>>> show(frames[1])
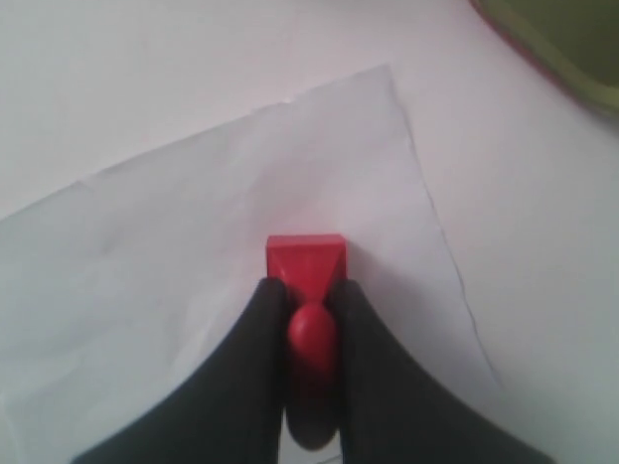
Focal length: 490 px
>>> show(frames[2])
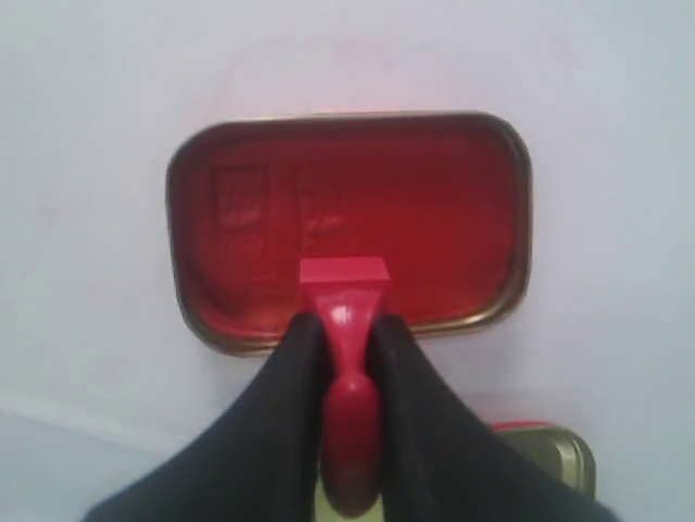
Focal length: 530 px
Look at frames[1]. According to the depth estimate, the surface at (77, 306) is 150 millimeters from the camera.
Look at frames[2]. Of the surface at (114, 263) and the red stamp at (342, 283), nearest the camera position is the red stamp at (342, 283).
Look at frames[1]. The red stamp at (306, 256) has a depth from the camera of 117 millimeters.
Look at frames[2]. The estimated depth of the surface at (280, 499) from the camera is 60 millimeters.
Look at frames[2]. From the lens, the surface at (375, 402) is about 96 millimeters away.
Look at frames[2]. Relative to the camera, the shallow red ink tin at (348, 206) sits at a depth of 204 millimeters.
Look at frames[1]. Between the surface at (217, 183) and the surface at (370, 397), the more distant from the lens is the surface at (217, 183).
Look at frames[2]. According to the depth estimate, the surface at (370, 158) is 203 millimeters from the camera.
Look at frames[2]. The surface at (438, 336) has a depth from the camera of 211 millimeters.
